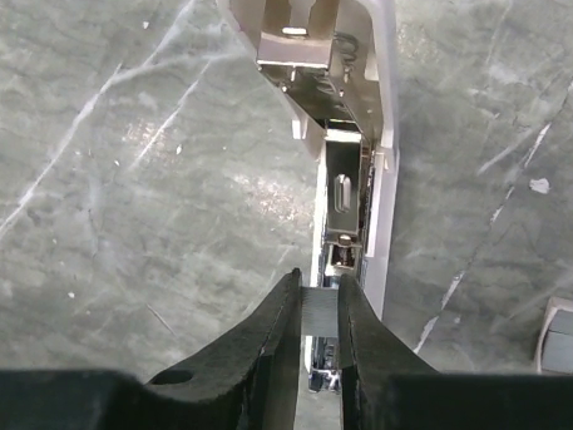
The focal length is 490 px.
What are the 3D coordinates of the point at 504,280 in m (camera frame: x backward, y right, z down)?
(-0.184, 0.085, 0.025)

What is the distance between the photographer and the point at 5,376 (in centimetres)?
3.6

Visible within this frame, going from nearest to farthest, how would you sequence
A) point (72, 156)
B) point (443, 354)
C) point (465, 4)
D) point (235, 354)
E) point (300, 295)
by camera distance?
1. point (235, 354)
2. point (300, 295)
3. point (465, 4)
4. point (443, 354)
5. point (72, 156)

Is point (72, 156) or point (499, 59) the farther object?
point (72, 156)

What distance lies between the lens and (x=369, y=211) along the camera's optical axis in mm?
164

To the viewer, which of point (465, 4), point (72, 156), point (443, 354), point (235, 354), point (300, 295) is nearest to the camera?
point (235, 354)

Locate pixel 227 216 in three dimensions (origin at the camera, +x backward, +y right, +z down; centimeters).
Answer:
(-21.0, -2.4, 0.1)

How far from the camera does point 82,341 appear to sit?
0.797 ft

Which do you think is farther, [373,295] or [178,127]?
[178,127]

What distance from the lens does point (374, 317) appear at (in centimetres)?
10.7

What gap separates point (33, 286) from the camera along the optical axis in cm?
24.4

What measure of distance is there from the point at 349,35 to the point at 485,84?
0.103 metres

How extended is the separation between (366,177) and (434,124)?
47 mm

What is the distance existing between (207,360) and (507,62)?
0.147 meters

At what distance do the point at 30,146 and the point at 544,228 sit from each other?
0.218m

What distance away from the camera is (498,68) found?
0.559 feet

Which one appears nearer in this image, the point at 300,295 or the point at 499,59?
the point at 300,295

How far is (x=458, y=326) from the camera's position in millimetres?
192

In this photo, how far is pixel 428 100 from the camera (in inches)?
7.06

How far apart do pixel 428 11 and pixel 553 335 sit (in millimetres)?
128

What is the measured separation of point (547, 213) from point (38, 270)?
0.734ft

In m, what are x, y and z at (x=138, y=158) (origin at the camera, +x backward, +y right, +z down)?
(-0.216, -0.062, -0.024)

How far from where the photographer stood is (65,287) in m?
0.239
